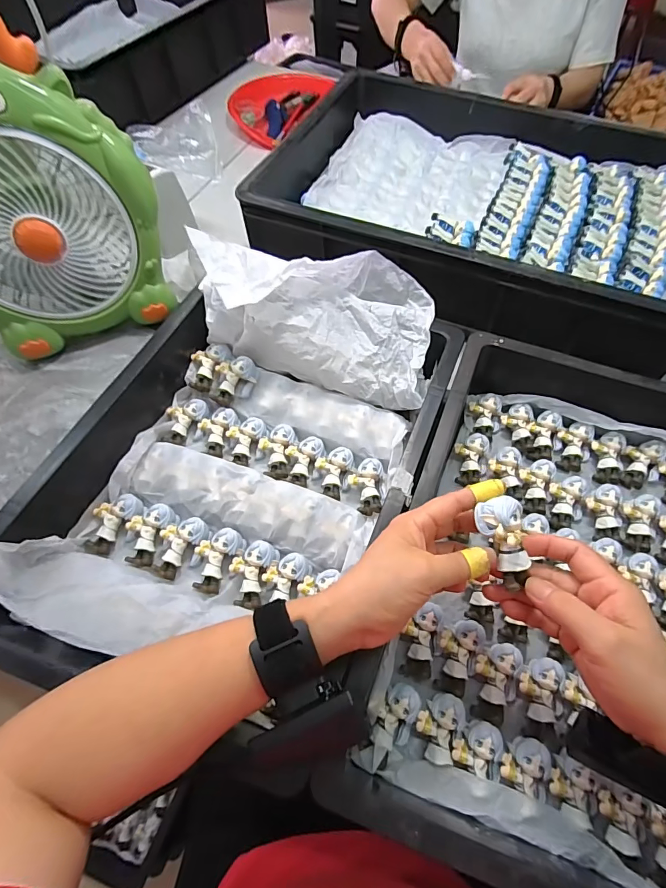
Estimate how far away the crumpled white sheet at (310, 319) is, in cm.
47.8
